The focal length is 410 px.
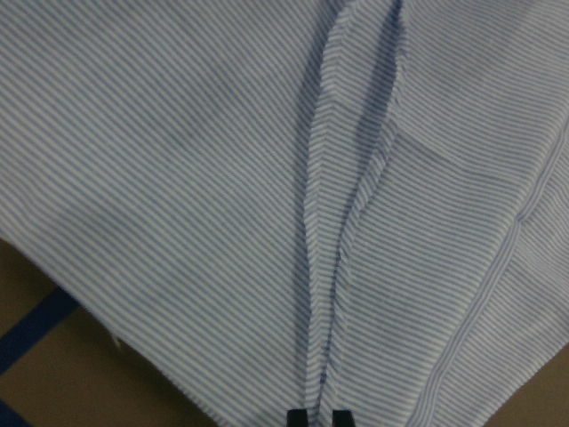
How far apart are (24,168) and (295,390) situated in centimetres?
12.6

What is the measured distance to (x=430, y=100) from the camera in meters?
0.192

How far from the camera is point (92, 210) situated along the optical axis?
0.138 m

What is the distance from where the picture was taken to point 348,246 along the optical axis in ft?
0.579

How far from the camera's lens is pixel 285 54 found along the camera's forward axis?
6.77 inches

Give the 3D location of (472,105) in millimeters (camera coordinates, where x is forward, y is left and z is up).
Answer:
(199, -91, 52)

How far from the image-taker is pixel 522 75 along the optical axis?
0.674ft

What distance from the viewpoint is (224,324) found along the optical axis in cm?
15.5

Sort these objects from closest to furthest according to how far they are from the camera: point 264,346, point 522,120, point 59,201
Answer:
point 59,201 < point 264,346 < point 522,120

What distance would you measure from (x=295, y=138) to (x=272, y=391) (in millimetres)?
103

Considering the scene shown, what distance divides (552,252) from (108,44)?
0.231 m

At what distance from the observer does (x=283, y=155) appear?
17.3 cm

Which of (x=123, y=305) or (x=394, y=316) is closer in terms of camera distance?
(x=123, y=305)

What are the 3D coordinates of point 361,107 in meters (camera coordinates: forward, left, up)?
(0.182, -0.033, 0.046)

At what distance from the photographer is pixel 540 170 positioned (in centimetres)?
20.4

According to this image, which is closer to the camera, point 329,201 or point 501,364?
point 329,201

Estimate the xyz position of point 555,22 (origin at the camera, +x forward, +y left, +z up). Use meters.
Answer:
(0.209, -0.138, 0.097)

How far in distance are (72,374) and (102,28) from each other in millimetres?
126

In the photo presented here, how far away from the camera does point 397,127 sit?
0.183 meters

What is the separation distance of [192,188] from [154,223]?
1.9cm

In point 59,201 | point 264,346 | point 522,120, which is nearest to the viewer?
point 59,201

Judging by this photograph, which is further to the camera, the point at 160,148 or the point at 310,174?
the point at 310,174

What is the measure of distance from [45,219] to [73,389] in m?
0.066
